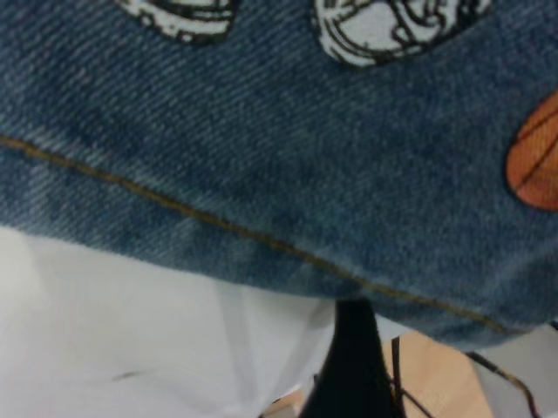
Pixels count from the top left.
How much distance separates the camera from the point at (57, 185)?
It's roughly 0.089m from the lens.
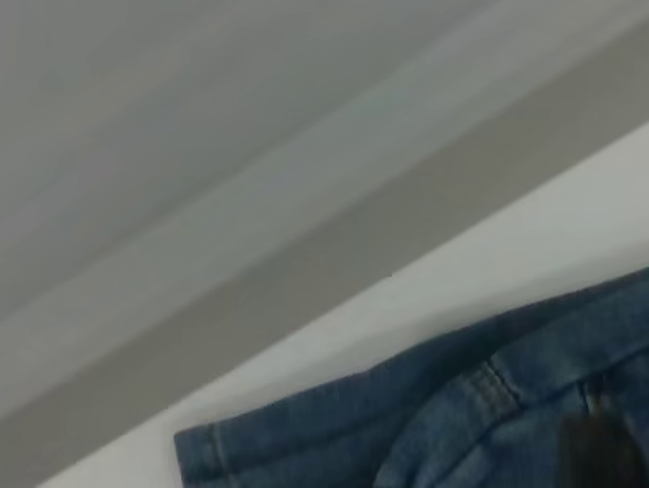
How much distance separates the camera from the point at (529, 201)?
It's roughly 0.398m from the lens.
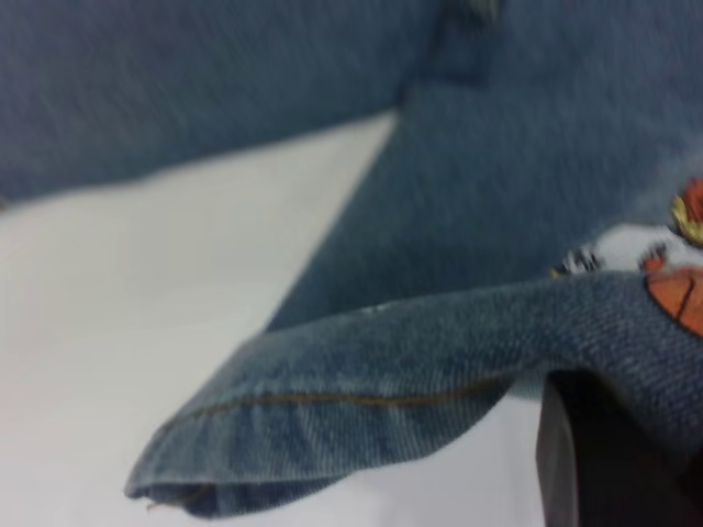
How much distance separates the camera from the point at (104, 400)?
It's roughly 0.303m from the lens.
